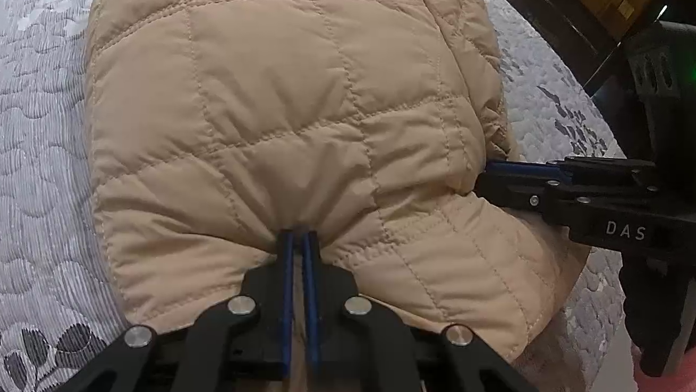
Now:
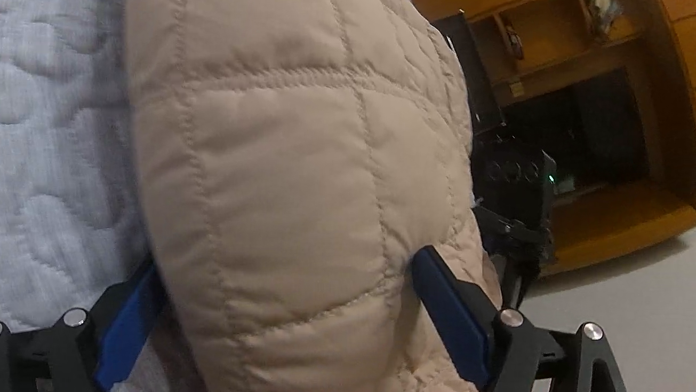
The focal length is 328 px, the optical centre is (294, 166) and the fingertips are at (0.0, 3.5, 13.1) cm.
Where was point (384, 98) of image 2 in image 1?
[225, 4]
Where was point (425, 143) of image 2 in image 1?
[282, 23]
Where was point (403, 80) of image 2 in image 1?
out of view
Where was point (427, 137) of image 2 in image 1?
[291, 18]
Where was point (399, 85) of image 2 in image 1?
out of view
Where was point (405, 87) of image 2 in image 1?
out of view
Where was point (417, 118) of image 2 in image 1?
[280, 6]
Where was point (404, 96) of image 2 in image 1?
out of view
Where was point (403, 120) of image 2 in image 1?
[245, 13]
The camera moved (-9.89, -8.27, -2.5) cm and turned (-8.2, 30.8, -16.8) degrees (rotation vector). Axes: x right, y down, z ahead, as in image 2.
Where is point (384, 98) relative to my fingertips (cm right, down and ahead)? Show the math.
Match in image 1: (225, 4)
Lens distortion: large, but it mostly cancels out here
Without the rotation = (225, 4) rotated by (8.2, -30.8, 16.8) degrees = (63, -170)
Parallax in x = 63 - 384 = -321 px
Pixels from centre = 63 - 294 = -231 px
Depth = (focal length × move right - pixels from centre × move ahead) / parallax = (328 × (-9.89) - (-231) × (-2.5)) / (-321) = (-3243.92 - 577.5) / (-321) = -3821.42 / (-321) = 11.9 cm
Right of the camera ≈ 3.4 cm
Down from the camera ≈ -2.6 cm
From the fingertips = (right, down, depth) - fingertips = (3.4, -2.6, 11.9) - (0.0, 3.5, 13.1) = (3.4, -6.1, -1.2) cm
Would closing now pinch that exact spot? no
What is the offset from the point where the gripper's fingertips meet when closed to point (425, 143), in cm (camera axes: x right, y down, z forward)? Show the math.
Match in image 1: (282, 23)
Lens distortion: small
Without the rotation = (282, 23) rotated by (8.2, -30.8, 16.8) degrees = (141, -91)
Parallax in x = 141 - 425 = -284 px
Pixels from centre = 141 - 294 = -153 px
Depth = (focal length × move right - pixels from centre × move ahead) / parallax = (328 × (-9.89) - (-153) × (-2.5)) / (-284) = (-3243.92 - 382.5) / (-284) = -3626.42 / (-284) = 12.8 cm
Right of the camera ≈ 5.4 cm
Down from the camera ≈ -0.9 cm
From the fingertips = (right, down, depth) - fingertips = (5.4, -0.9, 12.8) - (0.0, 3.5, 13.1) = (5.4, -4.4, -0.3) cm
Would closing now pinch that exact spot? no
